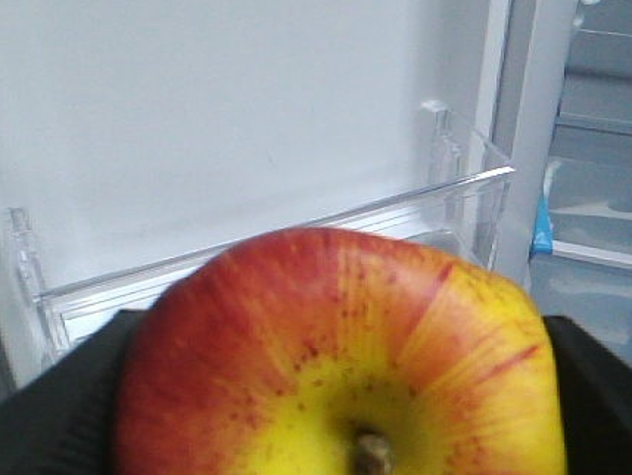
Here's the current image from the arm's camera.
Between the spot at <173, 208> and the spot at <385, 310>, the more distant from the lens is the spot at <173, 208>.
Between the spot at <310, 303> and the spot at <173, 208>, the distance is 36.6 cm.
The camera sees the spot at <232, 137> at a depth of 44.3 cm.
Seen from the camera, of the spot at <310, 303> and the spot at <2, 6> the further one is the spot at <2, 6>.
